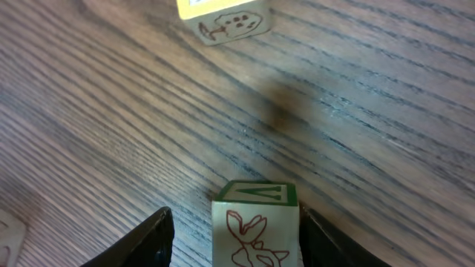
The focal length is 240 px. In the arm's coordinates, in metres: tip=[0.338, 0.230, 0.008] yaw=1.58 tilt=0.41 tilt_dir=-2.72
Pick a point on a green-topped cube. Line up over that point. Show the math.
Green-topped cube: at (255, 222)
Spot straight below the gripper: (234, 220)
Offset right in the image ≈ 0.009 m
Offset up in the image ≈ 0.006 m
Image right, in the arm's axes = (cos(yaw), sin(yaw)) = (cos(1.58), sin(1.58)) = (-0.009, 1.000)
Image up, in the arm's axes = (-sin(yaw), cos(yaw)) = (-1.000, -0.009)
Move = offset right × image right + offset up × image up = 0.009 × (-0.009, 1.000) + 0.006 × (-1.000, -0.009) = (-0.006, 0.009) m
New position = tip + move = (0.338, 0.230) + (-0.006, 0.009) = (0.332, 0.239) m
Length of the move = √((-0.006)² + 0.009²) = 0.011 m
Lined up before the move (within 0.02 m)? 0.011 < 0.02, so yes
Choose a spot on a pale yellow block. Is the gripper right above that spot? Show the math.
Pale yellow block: at (222, 17)
Spot straight below the gripper: (234, 220)
Offset right in the image ≈ -0.004 m
Offset up in the image ≈ 0.077 m
Image right, in the arm's axes = (cos(yaw), sin(yaw)) = (cos(1.58), sin(1.58)) = (-0.009, 1.000)
Image up, in the arm's axes = (-sin(yaw), cos(yaw)) = (-1.000, -0.009)
Move = offset right × image right + offset up × image up = -0.004 × (-0.009, 1.000) + 0.077 × (-1.000, -0.009) = (-0.077, -0.005) m
New position = tip + move = (0.338, 0.230) + (-0.077, -0.005) = (0.261, 0.225) m
Length of the move = √((-0.077)² + (-0.005)²) = 0.077 m
Lined up (within 0.02 m)? 0.077 ≥ 0.02, so no
